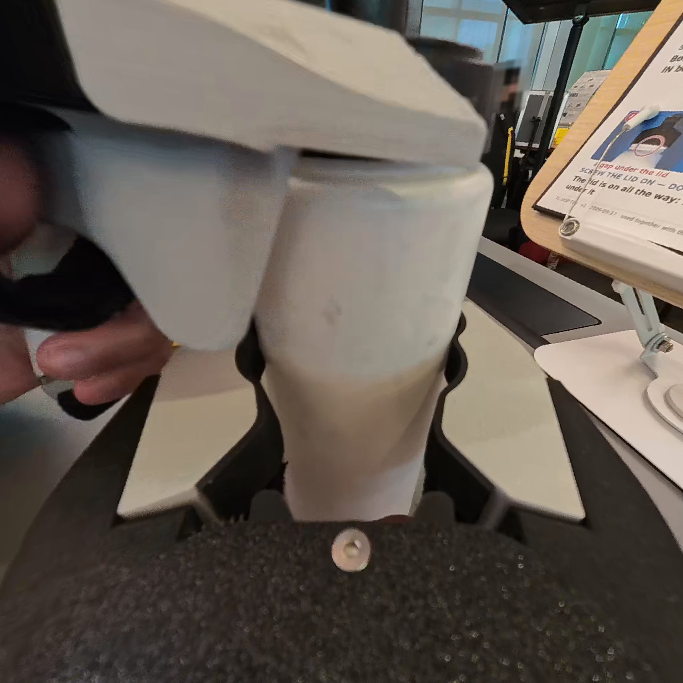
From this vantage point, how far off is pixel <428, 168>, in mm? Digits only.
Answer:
63
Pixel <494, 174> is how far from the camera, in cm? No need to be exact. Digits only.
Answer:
164
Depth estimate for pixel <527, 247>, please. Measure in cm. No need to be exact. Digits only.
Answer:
209
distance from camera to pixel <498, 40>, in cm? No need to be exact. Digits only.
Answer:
434
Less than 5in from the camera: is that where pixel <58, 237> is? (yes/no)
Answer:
yes
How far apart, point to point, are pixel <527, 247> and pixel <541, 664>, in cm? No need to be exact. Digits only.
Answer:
249
